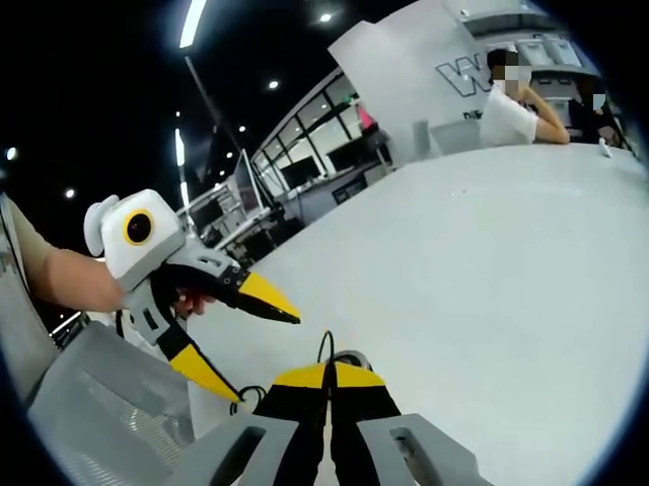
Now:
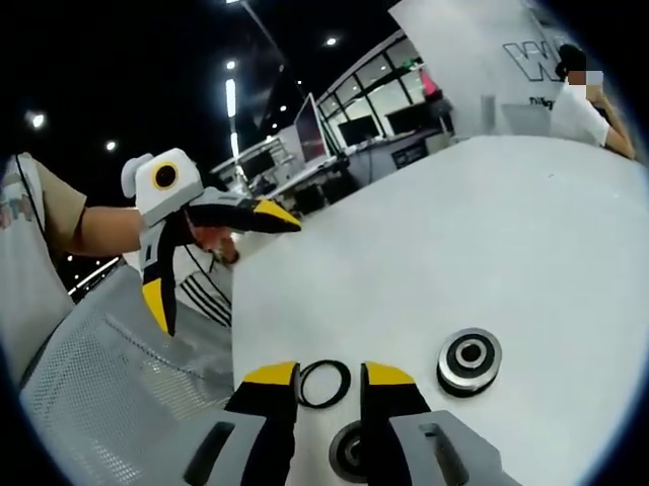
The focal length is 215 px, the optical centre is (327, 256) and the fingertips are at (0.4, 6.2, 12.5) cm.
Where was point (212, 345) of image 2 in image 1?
[183, 393]
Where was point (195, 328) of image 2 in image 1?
[165, 379]
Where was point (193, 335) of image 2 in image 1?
[163, 385]
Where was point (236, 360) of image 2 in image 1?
[193, 408]
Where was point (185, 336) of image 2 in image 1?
[154, 387]
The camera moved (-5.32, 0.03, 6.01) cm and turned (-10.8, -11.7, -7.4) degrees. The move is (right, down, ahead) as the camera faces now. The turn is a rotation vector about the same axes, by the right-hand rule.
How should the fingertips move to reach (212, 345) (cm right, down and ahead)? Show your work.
In image 1: (183, 393)
Lens distortion: too large to triangulate
Depth ≈ 24.1 cm
Right of the camera ≈ -15.4 cm
Down from the camera ≈ 11.9 cm
From the fingertips = (right, down, depth) - fingertips = (-15.4, 11.9, 24.1) - (0.4, 6.2, 12.5) = (-15.8, 5.7, 11.6) cm
Between the fingers? no
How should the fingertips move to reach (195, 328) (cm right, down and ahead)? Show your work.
In image 1: (165, 379)
Lens distortion: too large to triangulate
Depth ≈ 23.9 cm
Right of the camera ≈ -17.8 cm
Down from the camera ≈ 9.7 cm
From the fingertips = (right, down, depth) - fingertips = (-17.8, 9.7, 23.9) - (0.4, 6.2, 12.5) = (-18.2, 3.5, 11.4) cm
Between the fingers? no
